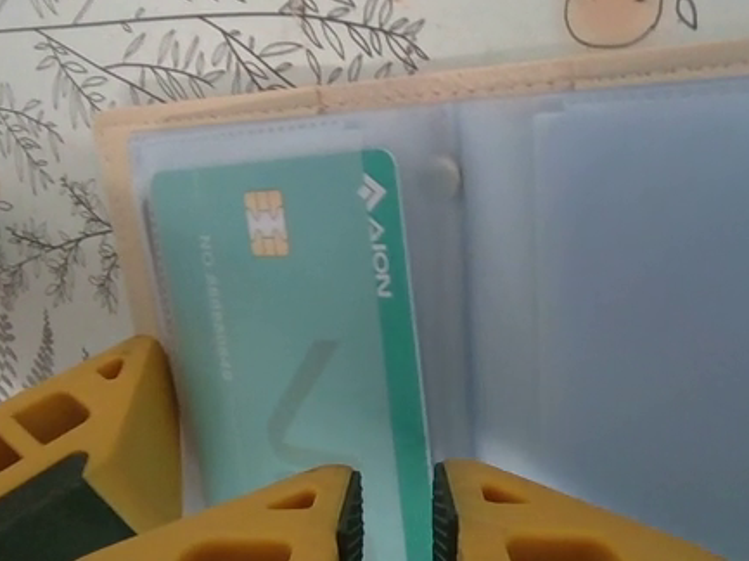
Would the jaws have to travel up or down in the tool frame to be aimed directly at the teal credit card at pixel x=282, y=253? up
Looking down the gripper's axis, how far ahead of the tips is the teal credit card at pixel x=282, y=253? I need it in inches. approx. 1.3 inches
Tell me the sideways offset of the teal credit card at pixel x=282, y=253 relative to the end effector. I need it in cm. 1.9 centimetres left
